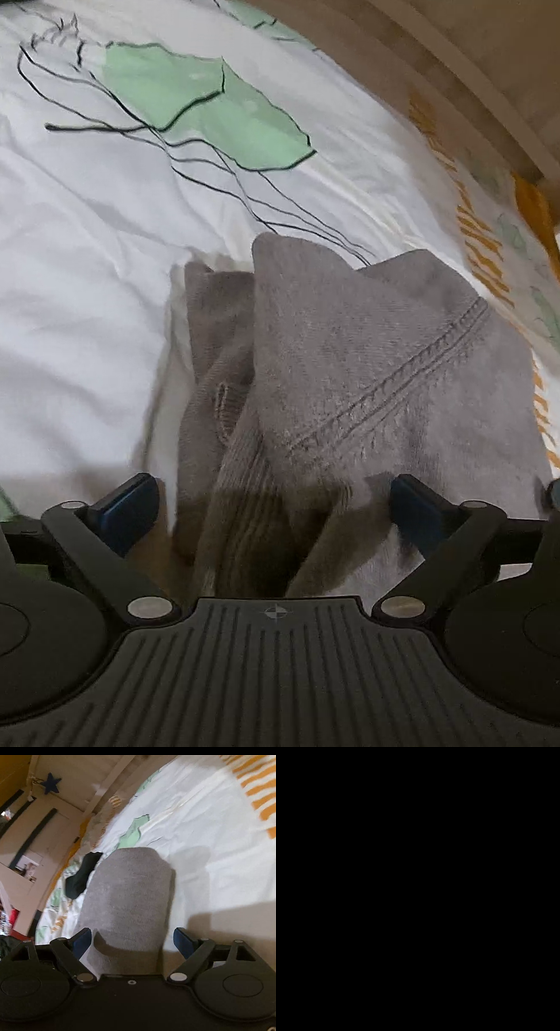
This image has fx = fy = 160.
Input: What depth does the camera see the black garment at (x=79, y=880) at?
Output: 25.6 inches
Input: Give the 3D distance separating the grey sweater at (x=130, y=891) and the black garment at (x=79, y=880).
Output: 22.0 inches
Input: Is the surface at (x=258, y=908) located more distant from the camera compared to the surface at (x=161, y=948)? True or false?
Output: false
